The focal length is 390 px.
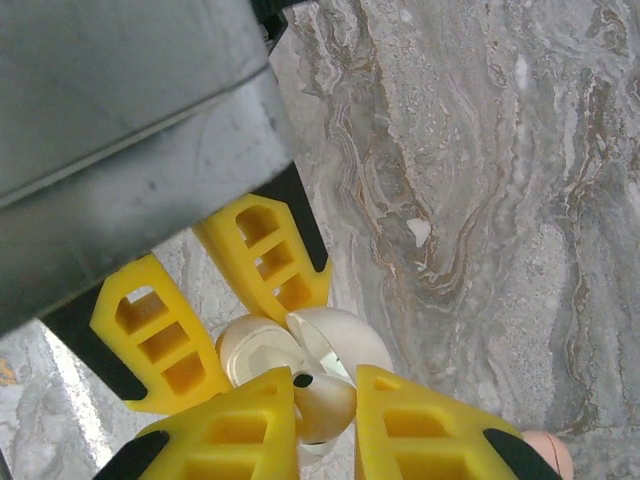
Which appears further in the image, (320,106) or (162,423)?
(320,106)

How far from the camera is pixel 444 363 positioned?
284 mm

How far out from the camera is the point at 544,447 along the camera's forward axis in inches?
10.68

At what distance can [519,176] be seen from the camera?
0.324 meters

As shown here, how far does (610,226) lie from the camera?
0.339 metres

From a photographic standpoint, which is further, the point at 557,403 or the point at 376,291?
the point at 557,403

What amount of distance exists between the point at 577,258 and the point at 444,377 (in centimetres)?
15.8

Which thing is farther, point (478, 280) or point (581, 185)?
point (581, 185)

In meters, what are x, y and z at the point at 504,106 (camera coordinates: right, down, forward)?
(0.156, -0.114, 0.331)

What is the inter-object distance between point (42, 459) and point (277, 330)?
0.684 ft

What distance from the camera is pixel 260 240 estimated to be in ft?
0.339

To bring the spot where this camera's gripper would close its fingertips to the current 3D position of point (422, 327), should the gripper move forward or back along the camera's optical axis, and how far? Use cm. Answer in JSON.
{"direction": "forward", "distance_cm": 19.0}

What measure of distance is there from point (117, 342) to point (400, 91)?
283 millimetres

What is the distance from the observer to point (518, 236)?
1.033 feet

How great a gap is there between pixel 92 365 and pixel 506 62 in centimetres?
37.7

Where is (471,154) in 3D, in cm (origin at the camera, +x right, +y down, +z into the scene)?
(12.2, -7.0, 31.6)

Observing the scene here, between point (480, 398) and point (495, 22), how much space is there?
31.7cm

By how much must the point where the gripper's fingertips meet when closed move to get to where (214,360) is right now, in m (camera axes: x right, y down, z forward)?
(-0.030, -0.003, 0.012)

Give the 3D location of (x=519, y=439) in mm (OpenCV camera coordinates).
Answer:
(31, 31, 60)

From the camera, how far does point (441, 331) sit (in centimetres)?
28.7

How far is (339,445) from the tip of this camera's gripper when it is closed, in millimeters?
193

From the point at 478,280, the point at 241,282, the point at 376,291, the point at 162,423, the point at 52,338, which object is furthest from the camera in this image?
the point at 478,280

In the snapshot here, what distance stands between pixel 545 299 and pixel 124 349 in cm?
31.7

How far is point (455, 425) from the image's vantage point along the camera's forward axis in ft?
0.212

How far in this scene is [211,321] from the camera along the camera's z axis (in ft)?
0.821

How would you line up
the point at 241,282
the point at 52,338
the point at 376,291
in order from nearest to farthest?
the point at 241,282 → the point at 52,338 → the point at 376,291

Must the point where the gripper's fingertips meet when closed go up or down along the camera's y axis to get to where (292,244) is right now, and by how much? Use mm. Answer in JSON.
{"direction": "up", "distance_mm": 34}
